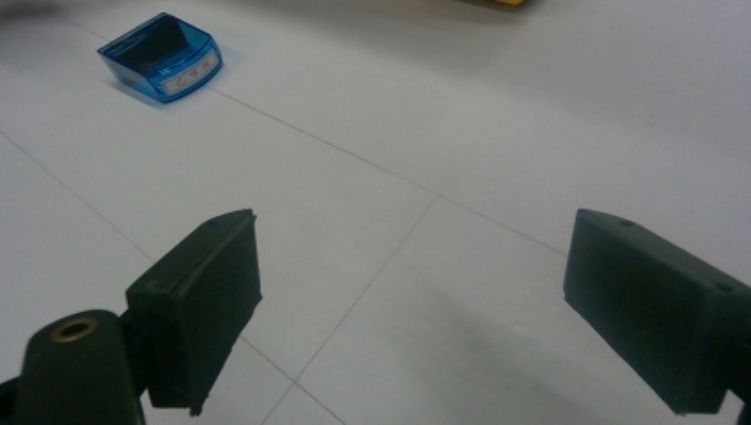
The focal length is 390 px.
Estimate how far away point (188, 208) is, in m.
0.179
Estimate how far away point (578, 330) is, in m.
0.130
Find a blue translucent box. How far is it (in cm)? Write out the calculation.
Position in the image: (163, 57)
Opposite edges: (124, 82), (208, 33)
Span in pixels = √((208 − 124)² + (82 − 33)²) = 97 px
Actual span ≈ 6.0 cm
Depth = focal length × actual span ÷ span in pixels = 390 × 6.0 ÷ 97 = 24.1 cm
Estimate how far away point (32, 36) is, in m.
0.292
